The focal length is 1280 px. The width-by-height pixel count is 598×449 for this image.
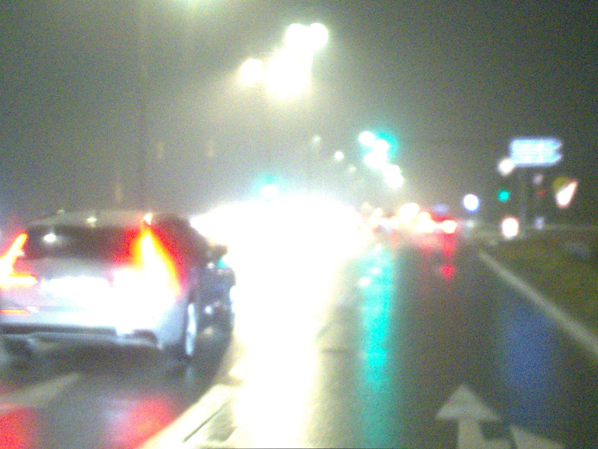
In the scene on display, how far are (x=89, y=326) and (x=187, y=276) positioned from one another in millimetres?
1363

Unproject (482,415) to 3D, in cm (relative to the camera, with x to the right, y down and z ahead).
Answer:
(141, 145, 985)

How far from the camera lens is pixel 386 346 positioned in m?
14.7

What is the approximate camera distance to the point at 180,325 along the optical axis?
11.4 metres

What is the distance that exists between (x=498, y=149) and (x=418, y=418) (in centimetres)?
5991

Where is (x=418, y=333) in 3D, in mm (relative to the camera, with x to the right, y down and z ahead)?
(1542, 1401, 16538)

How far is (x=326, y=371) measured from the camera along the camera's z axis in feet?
40.1

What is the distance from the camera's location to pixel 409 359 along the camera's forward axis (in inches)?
523

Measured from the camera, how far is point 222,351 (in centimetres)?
1357

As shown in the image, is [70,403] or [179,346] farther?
[179,346]

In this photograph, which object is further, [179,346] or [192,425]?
[179,346]

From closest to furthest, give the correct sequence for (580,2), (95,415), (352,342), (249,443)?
(249,443) → (95,415) → (352,342) → (580,2)

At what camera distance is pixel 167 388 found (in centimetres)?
1095

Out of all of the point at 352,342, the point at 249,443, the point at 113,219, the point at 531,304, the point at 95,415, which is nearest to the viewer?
the point at 249,443

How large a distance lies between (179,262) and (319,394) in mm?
2098

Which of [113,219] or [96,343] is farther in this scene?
[113,219]

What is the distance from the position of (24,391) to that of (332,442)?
2914mm

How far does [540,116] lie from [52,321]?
5934 centimetres

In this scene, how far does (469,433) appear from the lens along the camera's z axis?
9.03 metres

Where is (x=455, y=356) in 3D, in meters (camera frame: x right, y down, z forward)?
(1.73, 1.44, 14.12)

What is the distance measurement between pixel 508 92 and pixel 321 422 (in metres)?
60.5

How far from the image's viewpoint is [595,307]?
60.4 ft

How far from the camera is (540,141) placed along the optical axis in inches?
2685
